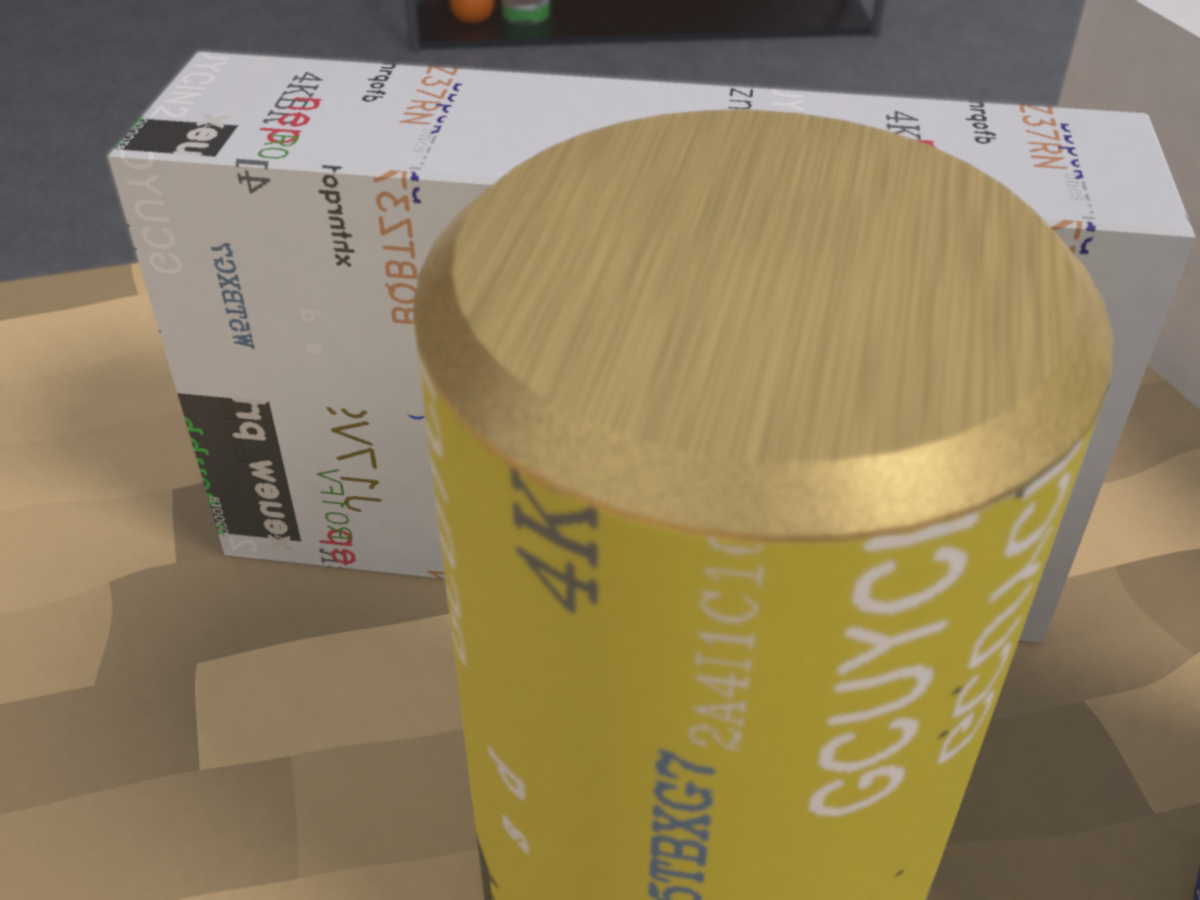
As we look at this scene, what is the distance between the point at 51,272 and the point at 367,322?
167.4 centimetres

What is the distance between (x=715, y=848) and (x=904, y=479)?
0.050 meters

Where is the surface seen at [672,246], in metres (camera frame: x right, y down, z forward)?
(0.007, -0.019, 0.119)

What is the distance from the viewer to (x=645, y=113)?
0.664 feet

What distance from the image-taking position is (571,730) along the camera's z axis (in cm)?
12.2

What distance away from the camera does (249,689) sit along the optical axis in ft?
0.756

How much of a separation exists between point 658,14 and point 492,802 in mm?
2317

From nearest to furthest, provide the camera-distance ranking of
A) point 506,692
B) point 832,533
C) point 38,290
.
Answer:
point 832,533, point 506,692, point 38,290

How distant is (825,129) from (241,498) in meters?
0.148

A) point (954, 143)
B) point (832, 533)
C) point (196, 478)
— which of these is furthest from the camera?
point (196, 478)

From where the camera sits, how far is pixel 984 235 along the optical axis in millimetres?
120

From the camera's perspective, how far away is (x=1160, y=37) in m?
0.274

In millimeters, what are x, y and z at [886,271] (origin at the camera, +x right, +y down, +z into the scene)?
(27, -17, 116)

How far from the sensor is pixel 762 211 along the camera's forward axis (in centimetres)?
12.4

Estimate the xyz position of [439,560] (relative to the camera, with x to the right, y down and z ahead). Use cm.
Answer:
(-3.2, 2.2, 24.6)

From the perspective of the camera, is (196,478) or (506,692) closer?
(506,692)

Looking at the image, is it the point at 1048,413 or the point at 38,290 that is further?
the point at 38,290

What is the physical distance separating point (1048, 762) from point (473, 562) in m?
0.142

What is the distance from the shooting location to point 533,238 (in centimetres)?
12.0

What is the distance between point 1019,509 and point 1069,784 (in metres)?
0.133

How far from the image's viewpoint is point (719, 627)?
10.4cm

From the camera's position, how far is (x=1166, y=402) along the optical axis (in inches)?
11.48

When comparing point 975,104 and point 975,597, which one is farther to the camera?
point 975,104
